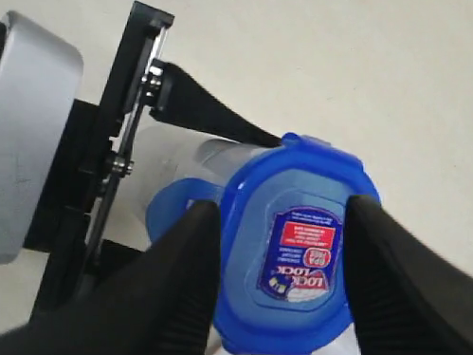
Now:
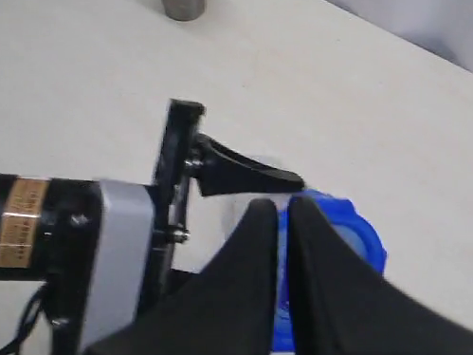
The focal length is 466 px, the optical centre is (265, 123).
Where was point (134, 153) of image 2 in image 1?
hidden
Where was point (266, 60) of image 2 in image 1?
out of view
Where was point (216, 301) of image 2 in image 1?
on the gripper
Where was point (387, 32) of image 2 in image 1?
out of view
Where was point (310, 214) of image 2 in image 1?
on the gripper
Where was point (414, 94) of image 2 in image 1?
out of view
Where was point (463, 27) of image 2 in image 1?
out of view
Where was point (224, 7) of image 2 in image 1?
out of view
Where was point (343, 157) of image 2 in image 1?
out of view
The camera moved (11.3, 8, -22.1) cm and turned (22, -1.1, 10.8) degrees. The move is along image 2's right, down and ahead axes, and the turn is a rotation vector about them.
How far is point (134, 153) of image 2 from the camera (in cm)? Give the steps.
Same point in image 1: hidden, so can't triangulate
Depth ≈ 57.1 cm
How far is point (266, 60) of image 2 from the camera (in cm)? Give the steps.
Same point in image 1: out of view, so can't triangulate
Depth ≈ 66.9 cm
